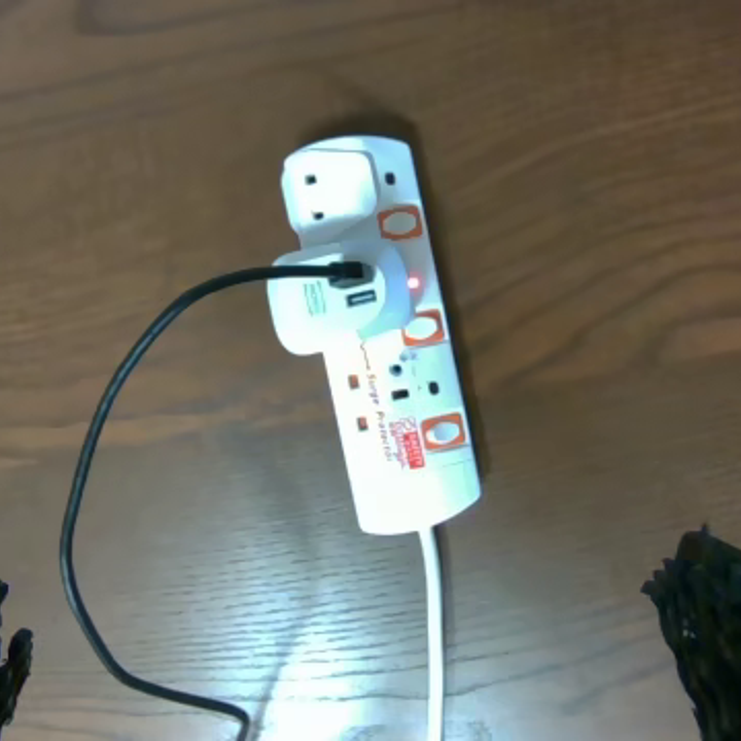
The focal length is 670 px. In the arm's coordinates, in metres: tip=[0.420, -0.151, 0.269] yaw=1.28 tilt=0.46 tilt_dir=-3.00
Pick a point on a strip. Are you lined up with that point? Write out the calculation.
Strip: pixel (398, 402)
Where the gripper would land: (409, 430)
Gap right in the picture: about -0.005 m
Gap up in the picture: about 0.014 m
Picture right, in the arm's axes = (cos(yaw), sin(yaw)) = (cos(1.28), sin(1.28)) = (0.287, 0.958)
Picture up, in the arm's axes = (-sin(yaw), cos(yaw)) = (-0.958, 0.287)
Move = gap right * picture right + gap up * picture up = -0.005 * (0.287, 0.958) + 0.014 * (-0.958, 0.287) = (-0.015, -0.001) m
Target = tip + move = (0.420, -0.151) + (-0.015, -0.001) = (0.405, -0.152) m
Distance to move = sqrt((-0.015)^2 + (-0.001)^2) = 0.015 m
Lined up (within 0.02 m)? 0.015 < 0.02, so yes
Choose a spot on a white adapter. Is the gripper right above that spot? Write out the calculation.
White adapter: pixel (322, 305)
Where the gripper would land: (409, 430)
Gap right in the picture: about -0.041 m
Gap up in the picture: about 0.063 m
Picture right, in the arm's axes = (cos(yaw), sin(yaw)) = (cos(1.28), sin(1.28)) = (0.287, 0.958)
Picture up, in the arm's axes = (-sin(yaw), cos(yaw)) = (-0.958, 0.287)
Move = gap right * picture right + gap up * picture up = -0.041 * (0.287, 0.958) + 0.063 * (-0.958, 0.287) = (-0.072, -0.021) m
Target = tip + move = (0.420, -0.151) + (-0.072, -0.021) = (0.348, -0.172) m
Distance to move = sqrt((-0.072)^2 + (-0.021)^2) = 0.075 m
Lined up (within 0.02 m)? 0.075 >= 0.02, so no
